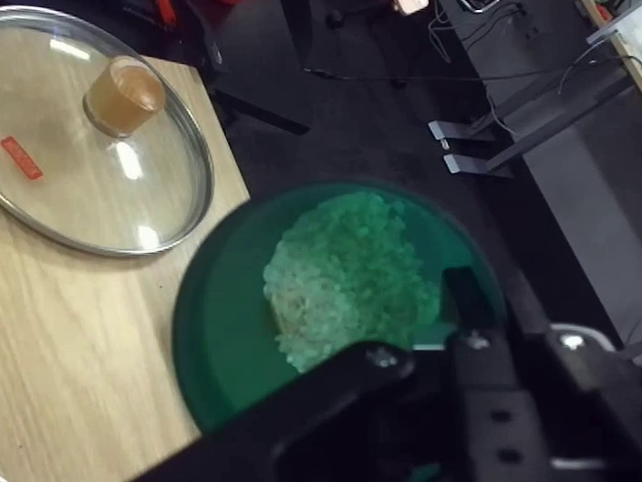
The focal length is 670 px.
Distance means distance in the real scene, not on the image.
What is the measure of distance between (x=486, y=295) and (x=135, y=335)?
259 millimetres

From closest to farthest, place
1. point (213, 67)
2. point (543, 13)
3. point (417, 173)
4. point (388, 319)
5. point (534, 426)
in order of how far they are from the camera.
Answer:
point (534, 426) < point (388, 319) < point (213, 67) < point (417, 173) < point (543, 13)

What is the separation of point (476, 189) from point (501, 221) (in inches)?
8.14

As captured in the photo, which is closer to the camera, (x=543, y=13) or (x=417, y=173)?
(x=417, y=173)

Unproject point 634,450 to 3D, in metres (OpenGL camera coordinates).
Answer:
(0.042, -0.028, -0.088)

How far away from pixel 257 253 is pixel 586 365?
0.09 m

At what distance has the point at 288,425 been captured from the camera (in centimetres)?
10.2

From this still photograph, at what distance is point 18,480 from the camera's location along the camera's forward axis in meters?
0.29

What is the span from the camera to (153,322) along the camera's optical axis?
1.245ft

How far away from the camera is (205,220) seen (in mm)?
446

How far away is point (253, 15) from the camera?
68.8 centimetres

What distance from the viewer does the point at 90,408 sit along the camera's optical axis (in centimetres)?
33.0

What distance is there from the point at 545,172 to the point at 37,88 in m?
3.73

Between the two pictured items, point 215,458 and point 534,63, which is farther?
point 534,63

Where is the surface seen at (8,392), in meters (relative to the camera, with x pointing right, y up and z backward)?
(-0.137, -0.066, -0.307)

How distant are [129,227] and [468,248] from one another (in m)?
0.27

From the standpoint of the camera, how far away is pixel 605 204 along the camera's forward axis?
11.748 ft

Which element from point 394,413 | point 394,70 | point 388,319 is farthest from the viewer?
point 394,70

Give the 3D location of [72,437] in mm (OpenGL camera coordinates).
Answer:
(-114, -90, -318)

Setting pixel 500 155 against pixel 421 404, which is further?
pixel 500 155

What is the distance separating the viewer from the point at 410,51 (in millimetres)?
3466

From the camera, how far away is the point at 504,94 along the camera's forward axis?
378.6cm

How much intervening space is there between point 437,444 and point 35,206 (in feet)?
0.96
